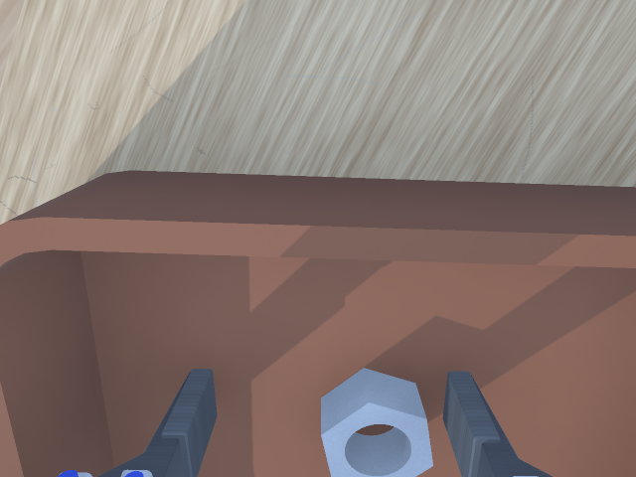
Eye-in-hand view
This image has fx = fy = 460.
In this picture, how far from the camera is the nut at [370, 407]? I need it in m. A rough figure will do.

Looks like 0.13 m.

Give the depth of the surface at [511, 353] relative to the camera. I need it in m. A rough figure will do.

I'd say 0.15 m.

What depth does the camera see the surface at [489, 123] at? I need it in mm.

That's 126 mm.

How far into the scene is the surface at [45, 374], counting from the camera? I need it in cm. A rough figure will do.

Estimated at 12 cm.

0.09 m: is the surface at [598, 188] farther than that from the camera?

yep

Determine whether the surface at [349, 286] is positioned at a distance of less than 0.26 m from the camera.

yep

